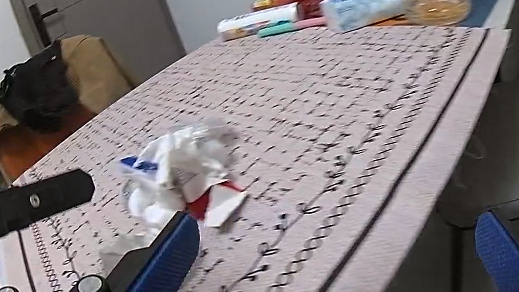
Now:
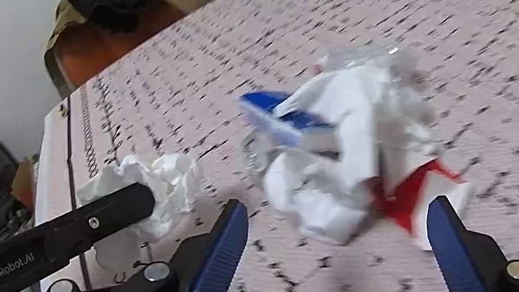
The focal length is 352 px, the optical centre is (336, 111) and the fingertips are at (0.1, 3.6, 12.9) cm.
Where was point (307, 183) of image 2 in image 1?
[154, 203]
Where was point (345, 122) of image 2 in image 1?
[160, 162]
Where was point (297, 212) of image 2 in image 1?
[144, 216]
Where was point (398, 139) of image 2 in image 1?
[202, 170]
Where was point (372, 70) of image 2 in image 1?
[185, 131]
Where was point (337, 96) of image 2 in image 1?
[158, 149]
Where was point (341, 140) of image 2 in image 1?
[158, 173]
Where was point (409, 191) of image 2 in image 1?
[204, 199]
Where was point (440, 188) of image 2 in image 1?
[226, 196]
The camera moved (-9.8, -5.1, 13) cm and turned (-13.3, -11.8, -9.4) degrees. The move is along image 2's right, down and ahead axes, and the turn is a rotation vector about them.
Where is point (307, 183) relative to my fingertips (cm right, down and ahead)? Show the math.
In image 1: (154, 203)
Lens distortion: too large to triangulate
Estimated depth: about 18.3 cm
Right of the camera = (x - centre x) * depth / focal length = (307 - 336) * 18.3 / 352 = -1.5 cm
Down from the camera = (y - centre y) * depth / focal length = (183 - 111) * 18.3 / 352 = 3.7 cm
Offset = (right, down, depth) - fingertips = (-1.5, 3.7, 18.3) - (0.1, 3.6, 12.9) = (-1.6, 0.1, 5.4) cm
Between the fingers? no
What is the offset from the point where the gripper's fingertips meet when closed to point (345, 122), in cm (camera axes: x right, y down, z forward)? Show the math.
In image 1: (160, 162)
Lens distortion: too large to triangulate
Estimated depth: about 16.9 cm
Right of the camera = (x - centre x) * depth / focal length = (345 - 336) * 16.9 / 352 = 0.4 cm
Down from the camera = (y - centre y) * depth / focal length = (122 - 111) * 16.9 / 352 = 0.5 cm
Offset = (right, down, depth) - fingertips = (0.4, 0.5, 16.9) - (0.1, 3.6, 12.9) = (0.3, -3.1, 4.0) cm
Between the fingers? no
